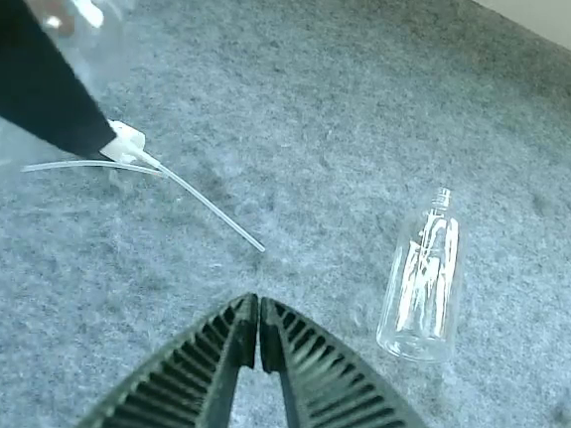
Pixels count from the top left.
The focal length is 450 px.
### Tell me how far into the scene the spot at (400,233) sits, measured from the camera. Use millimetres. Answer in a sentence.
Seen from the camera, the spot at (400,233) lies at a depth of 302 millimetres.

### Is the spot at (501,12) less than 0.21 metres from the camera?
No.

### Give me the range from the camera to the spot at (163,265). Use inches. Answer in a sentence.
The spot at (163,265) lies at roughly 9.9 inches from the camera.

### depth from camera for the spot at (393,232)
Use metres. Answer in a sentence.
Seen from the camera, the spot at (393,232) lies at a depth of 0.301 metres.

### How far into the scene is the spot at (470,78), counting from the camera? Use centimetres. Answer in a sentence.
From the viewpoint of this photo, the spot at (470,78) is 39.6 centimetres away.

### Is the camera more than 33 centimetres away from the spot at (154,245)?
No.

